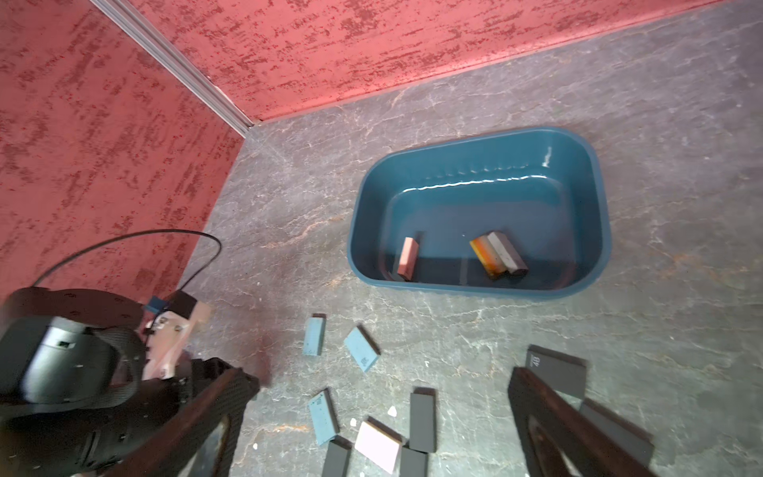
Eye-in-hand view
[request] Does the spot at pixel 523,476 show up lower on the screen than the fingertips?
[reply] yes
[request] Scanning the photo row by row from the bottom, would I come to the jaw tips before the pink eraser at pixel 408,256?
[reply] yes
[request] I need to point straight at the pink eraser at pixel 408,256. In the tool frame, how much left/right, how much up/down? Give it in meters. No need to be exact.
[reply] right 0.04 meters and down 0.08 meters
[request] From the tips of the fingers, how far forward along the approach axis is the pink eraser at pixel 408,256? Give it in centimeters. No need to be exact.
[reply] 21 centimeters
